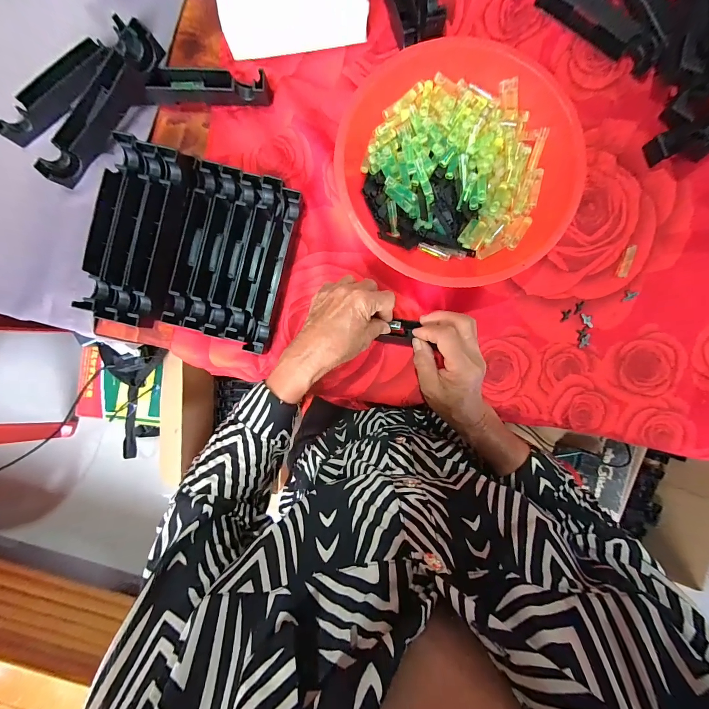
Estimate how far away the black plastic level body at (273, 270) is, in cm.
38.3
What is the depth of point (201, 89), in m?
0.370
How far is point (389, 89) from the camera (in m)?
0.323
